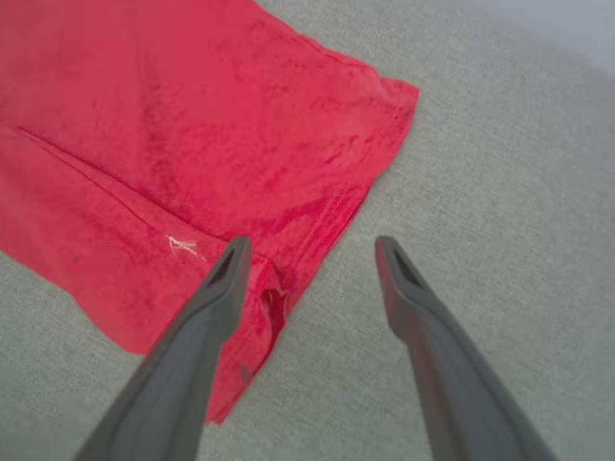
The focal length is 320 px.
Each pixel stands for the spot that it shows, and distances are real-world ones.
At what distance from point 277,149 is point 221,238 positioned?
0.07 metres

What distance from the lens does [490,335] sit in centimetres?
19.9

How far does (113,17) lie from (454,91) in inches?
10.30

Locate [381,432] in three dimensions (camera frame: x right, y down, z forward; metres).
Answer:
(0.044, 0.120, 0.185)

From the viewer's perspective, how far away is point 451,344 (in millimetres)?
69

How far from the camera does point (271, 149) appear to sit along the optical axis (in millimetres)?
209

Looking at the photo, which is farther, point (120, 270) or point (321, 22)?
point (321, 22)

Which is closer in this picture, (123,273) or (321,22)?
(123,273)

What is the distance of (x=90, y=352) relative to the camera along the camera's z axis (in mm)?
187

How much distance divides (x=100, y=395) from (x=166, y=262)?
0.292ft

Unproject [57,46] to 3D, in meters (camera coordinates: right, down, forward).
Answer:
(-0.179, -0.132, 0.217)

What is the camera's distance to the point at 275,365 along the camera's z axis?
0.19 meters

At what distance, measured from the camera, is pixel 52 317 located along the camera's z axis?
18.9 cm

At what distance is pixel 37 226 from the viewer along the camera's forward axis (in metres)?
0.19

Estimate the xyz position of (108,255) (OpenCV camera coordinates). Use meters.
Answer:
(-0.120, 0.015, 0.188)

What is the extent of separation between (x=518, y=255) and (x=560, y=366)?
7.7cm

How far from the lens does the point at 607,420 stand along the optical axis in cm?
19.7

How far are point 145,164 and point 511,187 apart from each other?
0.25 m

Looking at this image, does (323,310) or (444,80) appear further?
(444,80)

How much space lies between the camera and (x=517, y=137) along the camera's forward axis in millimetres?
233

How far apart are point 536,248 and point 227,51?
0.26 meters
